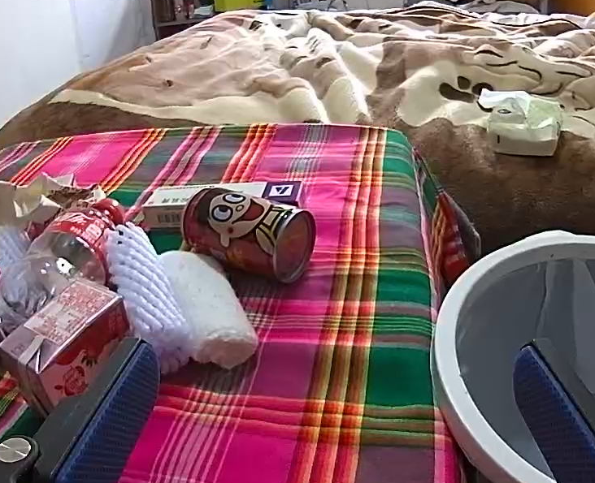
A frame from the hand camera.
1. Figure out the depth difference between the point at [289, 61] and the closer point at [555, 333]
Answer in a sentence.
The point at [289, 61] is farther from the camera than the point at [555, 333] by 72.6 cm.
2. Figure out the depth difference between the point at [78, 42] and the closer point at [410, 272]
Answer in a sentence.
The point at [78, 42] is farther from the camera than the point at [410, 272] by 151.3 cm.
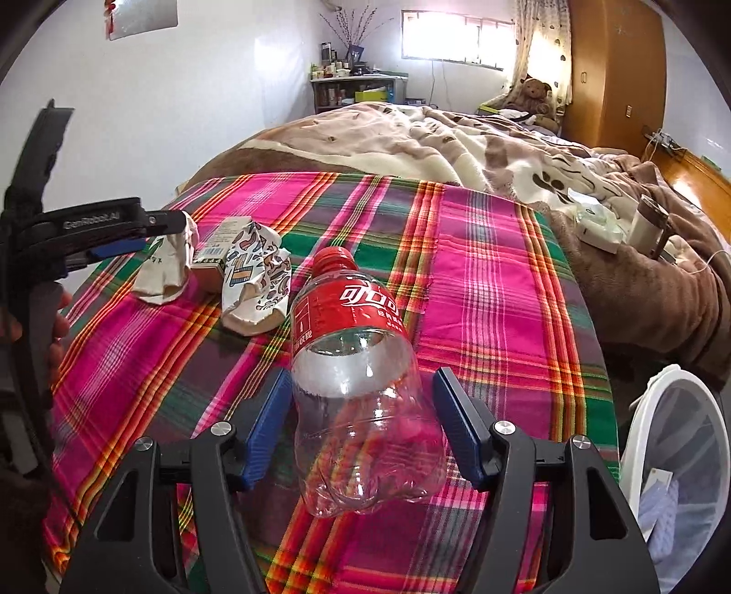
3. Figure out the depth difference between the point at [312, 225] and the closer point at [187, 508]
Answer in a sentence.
The point at [312, 225] is farther from the camera than the point at [187, 508] by 17.9 cm.
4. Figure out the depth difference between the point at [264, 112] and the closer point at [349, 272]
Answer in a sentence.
The point at [264, 112] is farther from the camera than the point at [349, 272] by 128.7 cm.
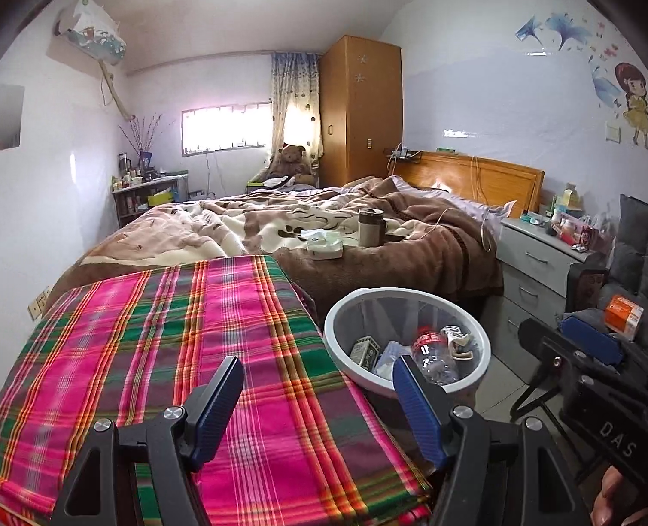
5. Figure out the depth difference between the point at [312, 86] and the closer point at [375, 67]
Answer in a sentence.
The point at [312, 86] is farther from the camera than the point at [375, 67] by 51.6 cm.
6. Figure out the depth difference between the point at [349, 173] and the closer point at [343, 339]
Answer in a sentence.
The point at [349, 173] is farther from the camera than the point at [343, 339] by 176.9 cm.
